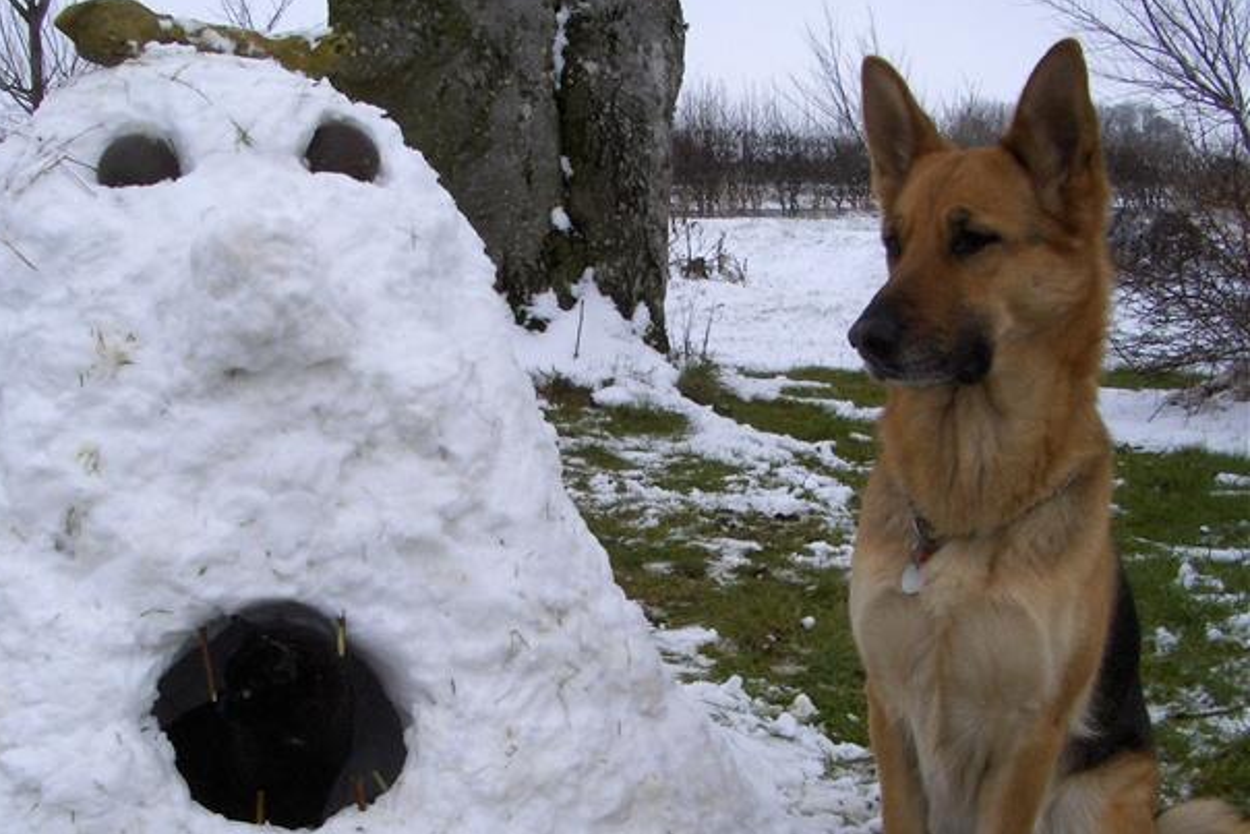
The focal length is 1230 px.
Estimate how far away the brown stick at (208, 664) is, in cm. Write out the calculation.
Opposite edges: (200, 627), (216, 704)
Real span ~ 19.4 cm
Span in pixels = sqrt((216 - 200)**2 + (704 - 627)**2) = 79 px
Depth = focal length * real span / span in pixels = 1230 * 19.4 / 79 = 302.1 cm
